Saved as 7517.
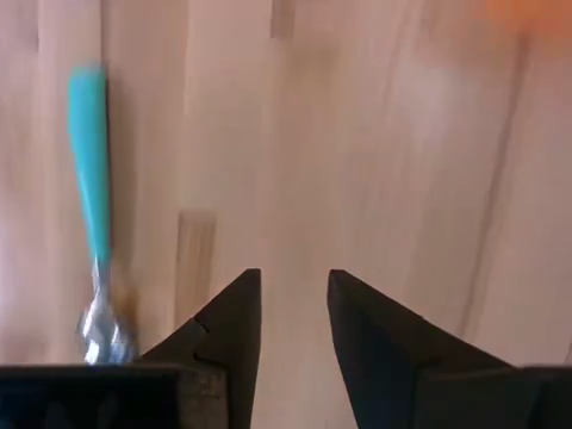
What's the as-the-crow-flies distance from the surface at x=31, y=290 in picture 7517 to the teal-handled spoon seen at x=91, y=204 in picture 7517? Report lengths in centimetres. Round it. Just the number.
8

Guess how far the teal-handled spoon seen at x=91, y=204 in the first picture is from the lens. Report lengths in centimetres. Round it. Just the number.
22

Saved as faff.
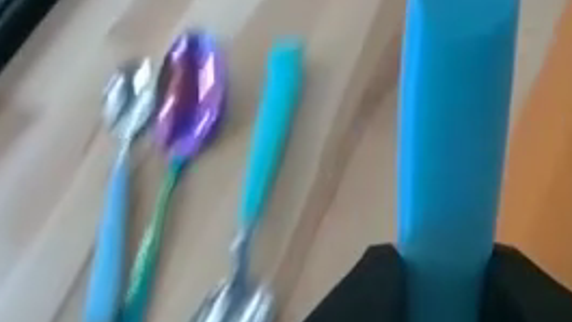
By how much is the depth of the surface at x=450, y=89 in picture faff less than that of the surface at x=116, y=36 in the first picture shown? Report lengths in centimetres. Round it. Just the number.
12

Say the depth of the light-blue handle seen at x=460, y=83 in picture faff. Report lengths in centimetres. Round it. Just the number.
8

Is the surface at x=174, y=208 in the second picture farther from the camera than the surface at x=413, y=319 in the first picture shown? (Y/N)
Y

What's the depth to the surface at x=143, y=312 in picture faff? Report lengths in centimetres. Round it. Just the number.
34

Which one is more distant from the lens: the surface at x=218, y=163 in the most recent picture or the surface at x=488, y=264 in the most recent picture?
surface at x=218, y=163 in the most recent picture

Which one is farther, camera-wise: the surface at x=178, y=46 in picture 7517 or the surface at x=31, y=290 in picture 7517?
surface at x=31, y=290 in picture 7517

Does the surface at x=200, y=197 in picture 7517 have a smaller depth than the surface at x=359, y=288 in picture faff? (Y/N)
N

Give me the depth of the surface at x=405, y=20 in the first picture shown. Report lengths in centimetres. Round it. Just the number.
19

